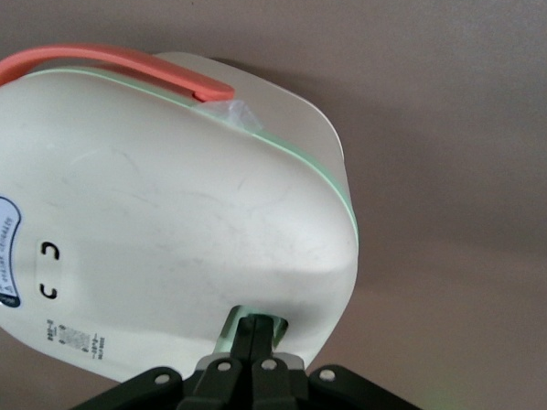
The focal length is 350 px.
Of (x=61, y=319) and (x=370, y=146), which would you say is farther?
(x=370, y=146)

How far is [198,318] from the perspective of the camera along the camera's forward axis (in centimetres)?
15.5

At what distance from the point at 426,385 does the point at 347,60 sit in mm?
384

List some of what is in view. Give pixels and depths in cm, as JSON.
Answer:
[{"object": "small pale-green button", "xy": [236, 321], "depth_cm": 15.3}]

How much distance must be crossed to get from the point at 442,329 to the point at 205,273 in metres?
0.331

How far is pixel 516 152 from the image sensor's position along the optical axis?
28.0 centimetres

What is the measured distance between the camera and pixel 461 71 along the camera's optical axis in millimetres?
261

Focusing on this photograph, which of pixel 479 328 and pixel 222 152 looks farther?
pixel 479 328

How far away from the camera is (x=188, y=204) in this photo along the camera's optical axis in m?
0.134

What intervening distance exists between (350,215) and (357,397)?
7.6cm

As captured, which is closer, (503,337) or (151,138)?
(151,138)

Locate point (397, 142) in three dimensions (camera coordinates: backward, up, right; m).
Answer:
(-0.292, 0.052, 0.103)

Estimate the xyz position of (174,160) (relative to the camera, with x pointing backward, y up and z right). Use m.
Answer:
(-0.132, 0.017, -0.037)

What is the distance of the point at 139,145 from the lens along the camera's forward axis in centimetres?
13.2

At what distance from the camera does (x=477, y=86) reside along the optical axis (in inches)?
10.36

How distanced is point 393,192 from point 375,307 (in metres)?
0.135

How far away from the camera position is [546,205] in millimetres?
297

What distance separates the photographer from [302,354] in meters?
0.161
